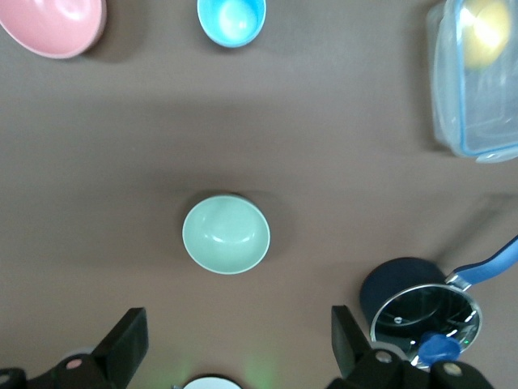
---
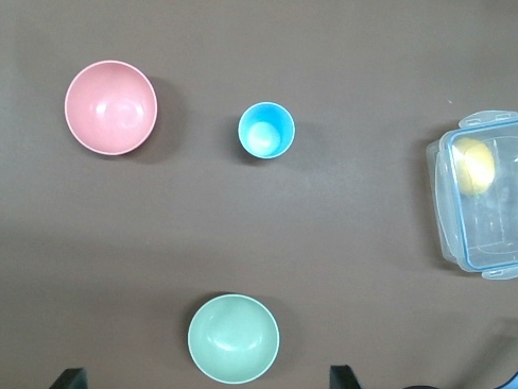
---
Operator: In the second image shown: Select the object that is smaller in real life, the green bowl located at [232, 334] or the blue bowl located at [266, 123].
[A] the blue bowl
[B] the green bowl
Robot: A
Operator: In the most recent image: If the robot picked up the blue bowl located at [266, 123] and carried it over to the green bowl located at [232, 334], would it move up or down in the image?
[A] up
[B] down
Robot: B
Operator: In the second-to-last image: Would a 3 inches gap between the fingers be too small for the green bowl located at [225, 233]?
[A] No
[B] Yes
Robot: B
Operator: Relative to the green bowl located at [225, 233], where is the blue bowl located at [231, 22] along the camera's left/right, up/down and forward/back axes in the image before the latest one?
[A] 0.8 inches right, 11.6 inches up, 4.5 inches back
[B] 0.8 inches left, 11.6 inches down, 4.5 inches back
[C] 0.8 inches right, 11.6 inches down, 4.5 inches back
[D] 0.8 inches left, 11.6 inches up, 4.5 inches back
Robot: A
